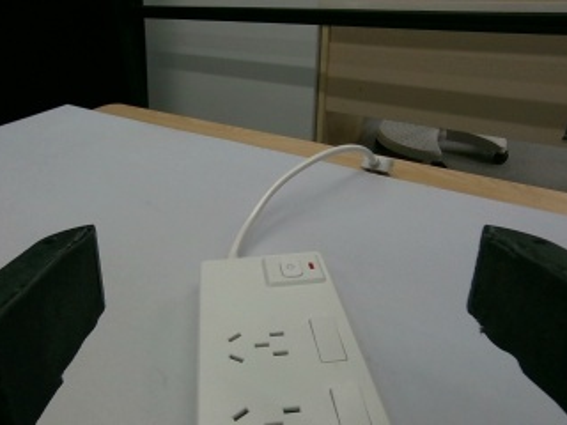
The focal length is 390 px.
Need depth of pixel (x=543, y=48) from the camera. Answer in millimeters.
1188 millimeters
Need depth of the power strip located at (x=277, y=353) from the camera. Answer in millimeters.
200 millimeters
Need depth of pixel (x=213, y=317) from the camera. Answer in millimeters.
219 millimeters
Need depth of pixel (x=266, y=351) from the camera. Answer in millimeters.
201 millimeters
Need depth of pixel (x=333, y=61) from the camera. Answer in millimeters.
1461 millimeters
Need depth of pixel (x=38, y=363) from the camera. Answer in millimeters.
65 millimeters
